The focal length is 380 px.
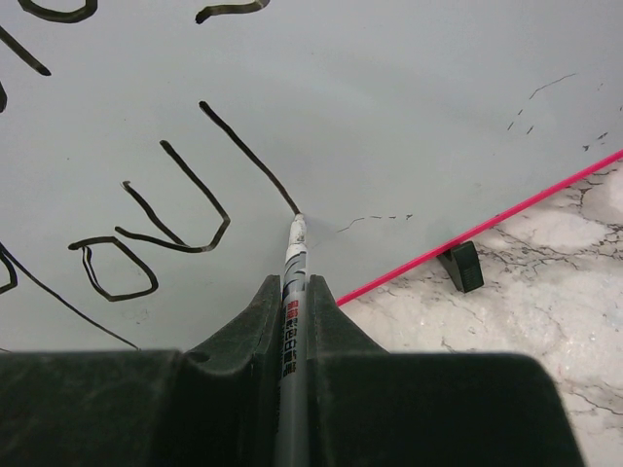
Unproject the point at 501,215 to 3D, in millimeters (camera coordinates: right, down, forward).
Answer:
(114, -12, 231)

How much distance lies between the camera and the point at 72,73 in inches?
5.13

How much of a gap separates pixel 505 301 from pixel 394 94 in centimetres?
14.9

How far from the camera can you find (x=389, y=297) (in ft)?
0.821

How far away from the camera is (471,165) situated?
20.2 centimetres

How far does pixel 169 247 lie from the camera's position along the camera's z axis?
0.182 metres

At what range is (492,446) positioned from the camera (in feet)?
0.101

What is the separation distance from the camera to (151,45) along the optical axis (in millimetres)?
132

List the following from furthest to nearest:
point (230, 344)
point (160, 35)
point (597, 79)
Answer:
point (597, 79) > point (160, 35) > point (230, 344)

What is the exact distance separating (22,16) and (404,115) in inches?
5.67

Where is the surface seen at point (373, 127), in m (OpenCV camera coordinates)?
(0.027, -0.049, 0.173)

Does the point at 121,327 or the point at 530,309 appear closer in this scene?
the point at 121,327

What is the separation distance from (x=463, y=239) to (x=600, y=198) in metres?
0.094

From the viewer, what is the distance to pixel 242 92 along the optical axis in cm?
14.9

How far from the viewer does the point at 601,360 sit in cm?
21.8

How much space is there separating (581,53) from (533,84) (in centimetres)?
2.5

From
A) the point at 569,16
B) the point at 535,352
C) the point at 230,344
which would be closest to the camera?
the point at 230,344

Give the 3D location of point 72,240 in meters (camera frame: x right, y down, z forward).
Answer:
(-0.106, 0.002, 0.166)

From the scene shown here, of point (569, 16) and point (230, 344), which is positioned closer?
point (230, 344)

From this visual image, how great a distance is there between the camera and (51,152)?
0.143m

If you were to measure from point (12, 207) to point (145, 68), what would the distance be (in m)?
0.079

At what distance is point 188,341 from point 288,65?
0.530 ft

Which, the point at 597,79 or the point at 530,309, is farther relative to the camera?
the point at 530,309
